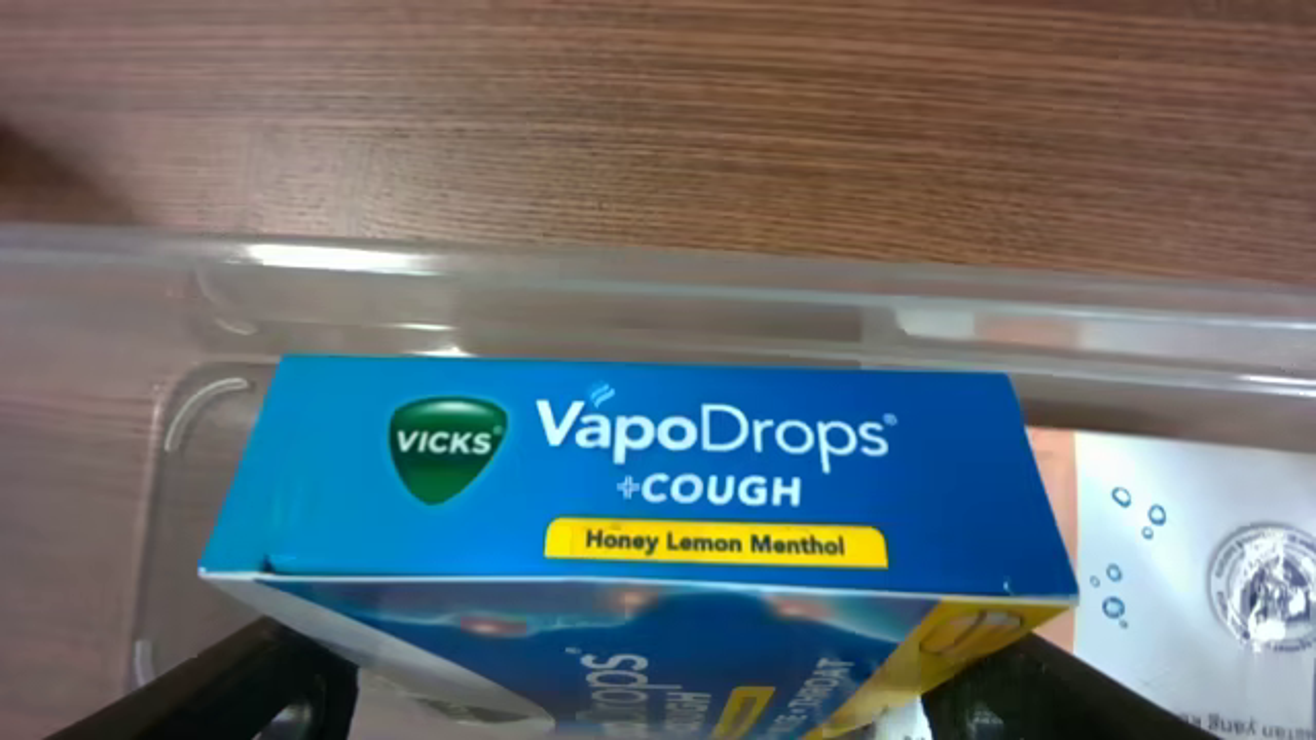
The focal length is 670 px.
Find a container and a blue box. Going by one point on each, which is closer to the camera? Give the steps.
Container: pixel (153, 319), depth ≈ 20.3 cm
Blue box: pixel (628, 551), depth ≈ 6.0 cm
Depths: 6.0 < 20.3
Answer: blue box
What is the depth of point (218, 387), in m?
0.198
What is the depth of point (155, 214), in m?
0.208
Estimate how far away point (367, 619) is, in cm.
7.0
